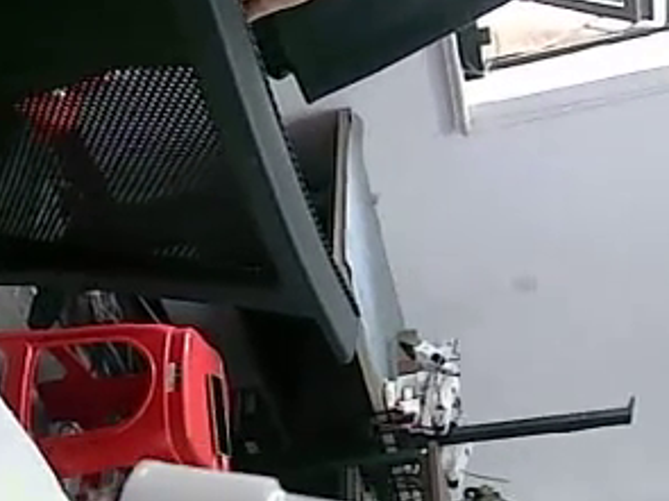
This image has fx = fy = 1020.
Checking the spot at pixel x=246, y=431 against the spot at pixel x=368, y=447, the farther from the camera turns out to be the spot at pixel x=246, y=431.
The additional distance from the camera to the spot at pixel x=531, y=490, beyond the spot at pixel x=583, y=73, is 0.5 meters.
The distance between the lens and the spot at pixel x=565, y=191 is 2.4 meters.
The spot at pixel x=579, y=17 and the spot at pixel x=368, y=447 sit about 1.0 meters from each other.
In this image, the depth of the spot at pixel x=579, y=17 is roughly 2.3 meters.
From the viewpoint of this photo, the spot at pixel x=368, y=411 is 2.2 meters away.
